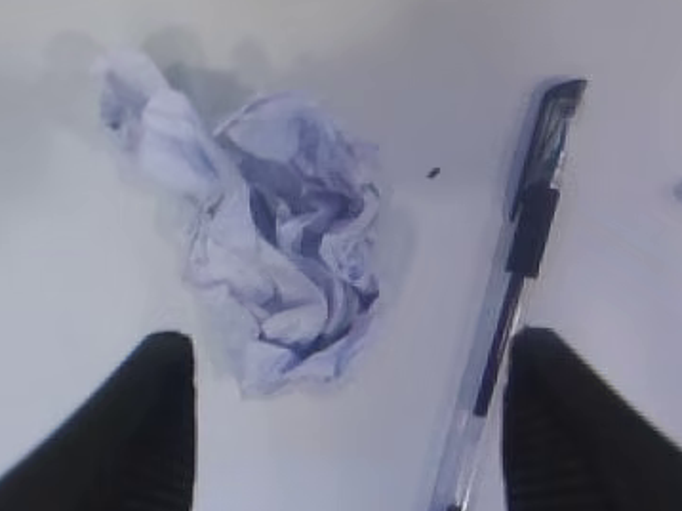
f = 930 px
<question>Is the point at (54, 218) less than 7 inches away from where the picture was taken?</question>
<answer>no</answer>
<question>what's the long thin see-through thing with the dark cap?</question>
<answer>It's a clear-barrelled pen with its cap on.</answer>
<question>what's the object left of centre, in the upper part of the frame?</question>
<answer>crumpled white paper or tissue</answer>
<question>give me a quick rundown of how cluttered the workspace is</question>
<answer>Not very cluttered. Two main items lie apart on a pale, plain surface, with a small dark speck between them. The black gripper fingers show at the bottom left and bottom right.</answer>
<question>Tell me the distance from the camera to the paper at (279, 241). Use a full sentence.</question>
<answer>The paper at (279, 241) sits 9.7 inches from the camera.</answer>
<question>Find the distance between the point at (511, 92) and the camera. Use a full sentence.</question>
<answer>The z-distance from the camera to the point at (511, 92) is 12.0 inches.</answer>
